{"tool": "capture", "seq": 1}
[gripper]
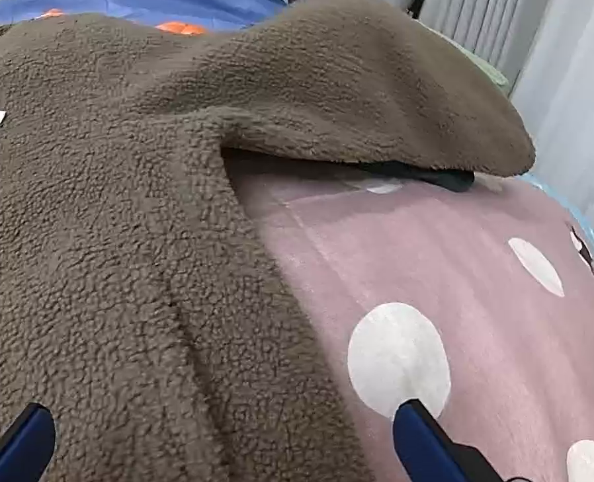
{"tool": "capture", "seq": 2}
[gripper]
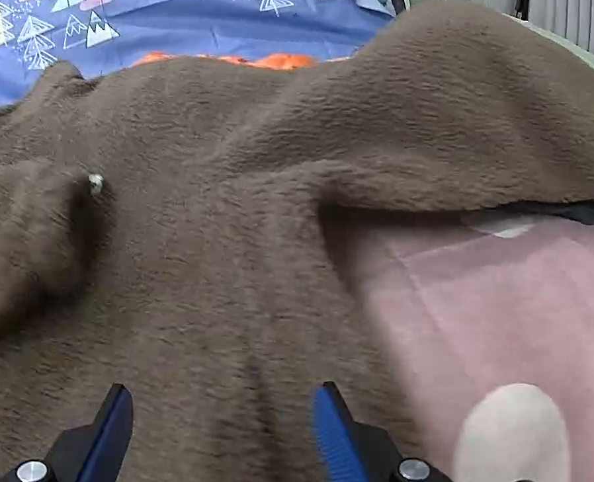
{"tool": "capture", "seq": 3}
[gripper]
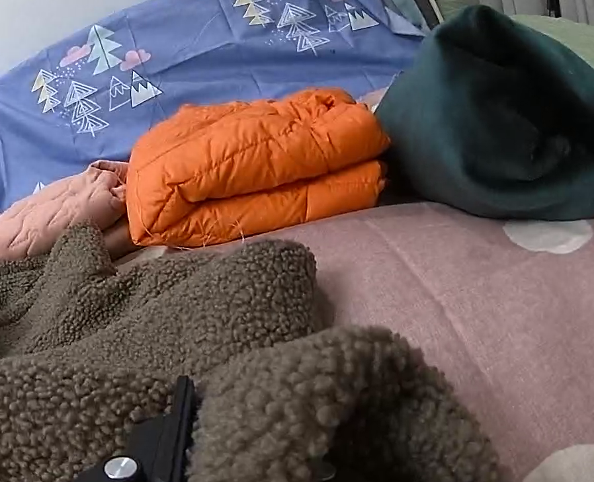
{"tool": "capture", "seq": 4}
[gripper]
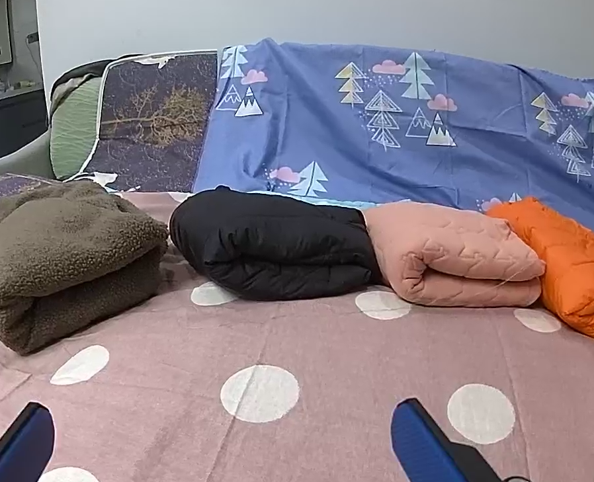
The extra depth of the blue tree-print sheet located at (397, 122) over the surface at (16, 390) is 29.7in.
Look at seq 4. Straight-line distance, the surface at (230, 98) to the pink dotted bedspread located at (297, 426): 41.2in.
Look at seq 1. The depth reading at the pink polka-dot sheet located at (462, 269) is 10.6in.
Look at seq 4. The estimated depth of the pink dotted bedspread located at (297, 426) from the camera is 12.0in.
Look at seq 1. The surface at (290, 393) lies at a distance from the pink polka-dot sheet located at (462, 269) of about 6.6in.
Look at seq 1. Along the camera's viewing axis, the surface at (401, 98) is 11.9in out.
